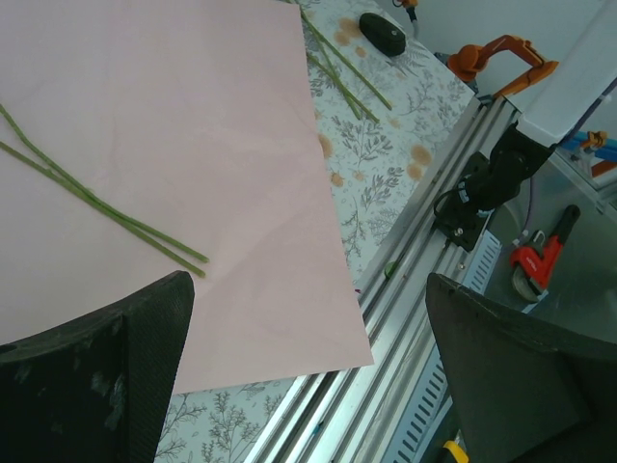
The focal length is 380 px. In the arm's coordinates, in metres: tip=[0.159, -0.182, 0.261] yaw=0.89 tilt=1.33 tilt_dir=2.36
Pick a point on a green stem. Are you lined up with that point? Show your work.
Green stem: pixel (29, 144)
Going straight down, the gripper lands at: (212, 357)
Error right in the picture ≈ -0.203 m
Error up in the picture ≈ 0.188 m
Picture right, in the arm's axes = (cos(yaw), sin(yaw)) = (cos(0.89), sin(0.89)) = (0.629, 0.777)
Picture up, in the arm's axes = (-sin(yaw), cos(yaw)) = (-0.777, 0.629)
Move = error right × picture right + error up × picture up = -0.203 × (0.629, 0.777) + 0.188 × (-0.777, 0.629) = (-0.274, -0.039) m
Goal = tip + move = (0.159, -0.182) + (-0.274, -0.039) = (-0.115, -0.221) m
Distance to move = √((-0.274)² + (-0.039)²) = 0.277 m
Lined up (within 0.02 m)? 0.277 ≥ 0.02, so no
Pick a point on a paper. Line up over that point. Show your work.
Paper: pixel (174, 105)
Going straight down, the gripper lands at: (212, 357)
Error right in the picture ≈ -0.079 m
Error up in the picture ≈ 0.286 m
Picture right, in the arm's axes = (cos(yaw), sin(yaw)) = (cos(0.89), sin(0.89)) = (0.629, 0.777)
Picture up, in the arm's axes = (-sin(yaw), cos(yaw)) = (-0.777, 0.629)
Move = error right × picture right + error up × picture up = -0.079 × (0.629, 0.777) + 0.286 × (-0.777, 0.629) = (-0.272, 0.119) m
Goal = tip + move = (0.159, -0.182) + (-0.272, 0.119) = (-0.113, -0.063) m
Distance to move = √((-0.272)² + 0.119²) = 0.297 m
Lined up already (within 0.02 m)? 0.297 ≥ 0.02, so no
